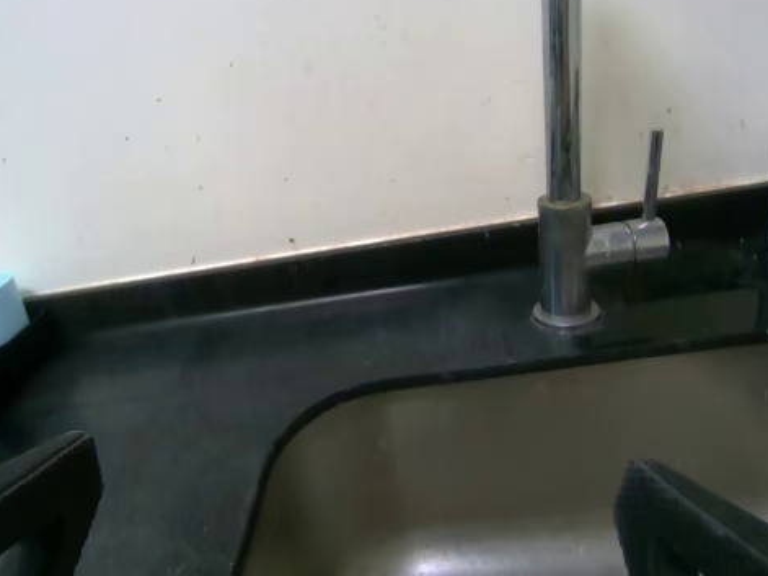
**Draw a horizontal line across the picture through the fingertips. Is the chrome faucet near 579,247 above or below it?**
The chrome faucet near 579,247 appears above the fingertips in the picture.

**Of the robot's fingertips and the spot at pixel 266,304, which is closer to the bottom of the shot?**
The robot's fingertips are nearer the bottom of the shot than the spot at pixel 266,304.

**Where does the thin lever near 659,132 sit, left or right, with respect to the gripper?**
It's right for the thin lever near 659,132.

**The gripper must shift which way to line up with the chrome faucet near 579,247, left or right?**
Right, no doubt.

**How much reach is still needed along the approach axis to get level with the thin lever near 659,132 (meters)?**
0.305 m forward.

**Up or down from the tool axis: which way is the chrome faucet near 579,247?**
The gripper should go down.

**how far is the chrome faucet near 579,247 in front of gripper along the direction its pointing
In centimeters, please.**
Close to 29.3 cm.

